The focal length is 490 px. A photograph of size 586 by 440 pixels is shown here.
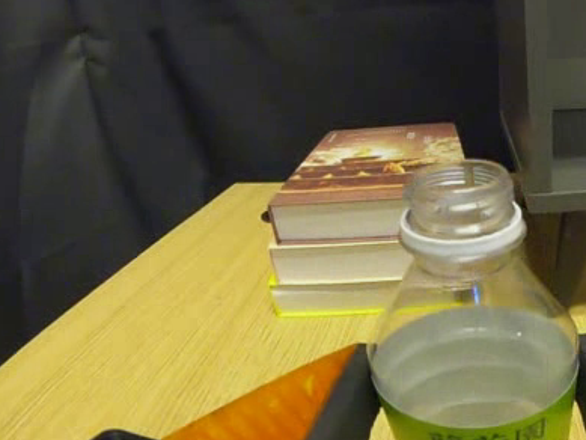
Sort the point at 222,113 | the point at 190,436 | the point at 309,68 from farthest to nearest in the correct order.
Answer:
1. the point at 222,113
2. the point at 309,68
3. the point at 190,436

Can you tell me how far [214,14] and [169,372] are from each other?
67.0cm

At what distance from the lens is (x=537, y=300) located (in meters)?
0.116

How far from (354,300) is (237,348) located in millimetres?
115

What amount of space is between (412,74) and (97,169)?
63.8 centimetres

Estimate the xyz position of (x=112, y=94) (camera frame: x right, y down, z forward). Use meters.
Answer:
(-0.375, -0.250, 0.886)

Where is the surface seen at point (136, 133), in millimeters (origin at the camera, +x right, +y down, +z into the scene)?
(-327, -177, 936)

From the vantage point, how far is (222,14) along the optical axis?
2.537 feet

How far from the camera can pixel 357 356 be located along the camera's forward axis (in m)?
0.148

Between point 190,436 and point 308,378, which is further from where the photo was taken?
point 308,378

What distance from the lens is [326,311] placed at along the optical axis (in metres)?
0.430

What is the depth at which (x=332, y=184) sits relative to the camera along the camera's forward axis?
0.413 metres

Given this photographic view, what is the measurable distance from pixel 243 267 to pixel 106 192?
0.518m

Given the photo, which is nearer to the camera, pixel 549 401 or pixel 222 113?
pixel 549 401

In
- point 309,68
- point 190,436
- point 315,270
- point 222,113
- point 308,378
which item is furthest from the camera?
point 222,113

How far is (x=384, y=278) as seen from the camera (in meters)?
0.407

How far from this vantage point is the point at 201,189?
3.366ft

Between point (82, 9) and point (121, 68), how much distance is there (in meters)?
0.161

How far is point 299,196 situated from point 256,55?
18.88 inches

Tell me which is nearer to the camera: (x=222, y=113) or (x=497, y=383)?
(x=497, y=383)

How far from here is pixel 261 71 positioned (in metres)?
0.790

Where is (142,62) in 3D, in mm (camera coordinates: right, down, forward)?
(-325, -329, 901)

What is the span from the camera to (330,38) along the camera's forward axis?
2.321 ft
